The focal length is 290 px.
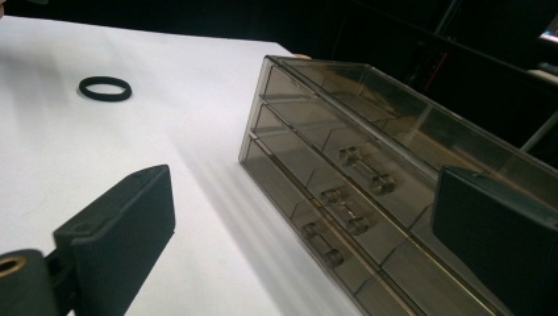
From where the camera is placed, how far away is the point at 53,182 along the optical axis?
20.0cm

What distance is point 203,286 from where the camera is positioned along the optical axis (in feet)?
0.562

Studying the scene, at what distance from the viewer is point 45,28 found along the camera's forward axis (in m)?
0.392

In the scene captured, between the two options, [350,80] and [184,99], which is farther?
[184,99]

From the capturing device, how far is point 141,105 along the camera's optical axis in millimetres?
306

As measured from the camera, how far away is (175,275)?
0.171 meters

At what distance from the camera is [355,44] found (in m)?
1.563

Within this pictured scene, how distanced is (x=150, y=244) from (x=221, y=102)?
0.303 m

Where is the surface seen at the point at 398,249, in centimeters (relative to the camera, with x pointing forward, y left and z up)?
(15.8, -6.6, -5.1)

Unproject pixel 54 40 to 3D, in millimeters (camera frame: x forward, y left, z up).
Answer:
(372, 293, 154)

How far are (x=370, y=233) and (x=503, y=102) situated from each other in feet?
6.179

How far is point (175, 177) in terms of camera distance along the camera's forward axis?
23.7 cm

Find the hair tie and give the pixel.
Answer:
[104,87]

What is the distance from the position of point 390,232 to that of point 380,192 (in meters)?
0.026

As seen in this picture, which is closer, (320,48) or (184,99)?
(184,99)

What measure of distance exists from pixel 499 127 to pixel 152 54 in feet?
6.101

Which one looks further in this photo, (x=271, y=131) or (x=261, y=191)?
(x=261, y=191)

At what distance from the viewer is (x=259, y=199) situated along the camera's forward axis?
243 millimetres

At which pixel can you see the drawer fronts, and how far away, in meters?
[349, 203], 0.179 meters
